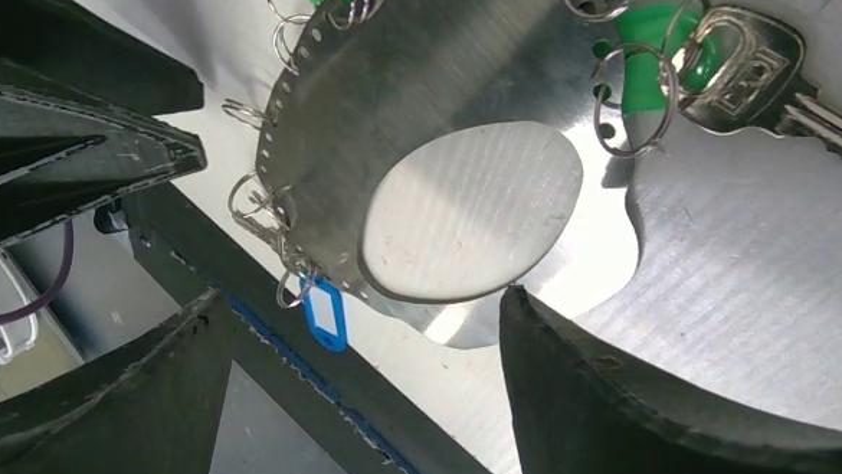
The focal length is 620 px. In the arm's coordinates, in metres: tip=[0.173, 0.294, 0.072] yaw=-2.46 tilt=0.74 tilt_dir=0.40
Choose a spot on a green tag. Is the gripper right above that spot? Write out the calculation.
Green tag: pixel (642, 23)
Going straight down, the gripper lands at: (494, 192)
Offset right in the image ≈ 0.029 m
Offset up in the image ≈ 0.059 m
Image right, in the arm's axes = (cos(yaw), sin(yaw)) = (cos(-2.46), sin(-2.46)) = (-0.777, -0.630)
Image up, in the arm's axes = (-sin(yaw), cos(yaw)) = (0.630, -0.777)
Move = offset right × image right + offset up × image up = 0.029 × (-0.777, -0.630) + 0.059 × (0.630, -0.777) = (0.015, -0.064) m
Target = tip + move = (0.173, 0.294) + (0.015, -0.064) = (0.188, 0.230) m
Distance to move = √(0.015² + (-0.064)²) = 0.066 m
Lined up (within 0.02 m)? 0.066 ≥ 0.02, so no
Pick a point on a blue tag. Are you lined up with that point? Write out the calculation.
Blue tag: pixel (321, 301)
Going straight down, the gripper lands at: (494, 192)
Offset right in the image ≈ -0.078 m
Offset up in the image ≈ -0.099 m
Image right, in the arm's axes = (cos(yaw), sin(yaw)) = (cos(-2.46), sin(-2.46)) = (-0.777, -0.630)
Image up, in the arm's axes = (-sin(yaw), cos(yaw)) = (0.630, -0.777)
Move = offset right × image right + offset up × image up = -0.078 × (-0.777, -0.630) + (-0.099) × (0.630, -0.777) = (-0.002, 0.126) m
Target = tip + move = (0.173, 0.294) + (-0.002, 0.126) = (0.171, 0.420) m
Distance to move = √((-0.002)² + 0.126²) = 0.126 m
Lined up (within 0.02 m)? 0.126 ≥ 0.02, so no
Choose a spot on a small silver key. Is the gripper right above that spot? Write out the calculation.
Small silver key: pixel (757, 95)
Going straight down, the gripper lands at: (494, 192)
Offset right in the image ≈ 0.054 m
Offset up in the image ≈ 0.051 m
Image right, in the arm's axes = (cos(yaw), sin(yaw)) = (cos(-2.46), sin(-2.46)) = (-0.777, -0.630)
Image up, in the arm's axes = (-sin(yaw), cos(yaw)) = (0.630, -0.777)
Move = offset right × image right + offset up × image up = 0.054 × (-0.777, -0.630) + 0.051 × (0.630, -0.777) = (-0.010, -0.074) m
Target = tip + move = (0.173, 0.294) + (-0.010, -0.074) = (0.163, 0.220) m
Distance to move = √((-0.010)² + (-0.074)²) = 0.075 m
Lined up (within 0.02 m)? 0.075 ≥ 0.02, so no
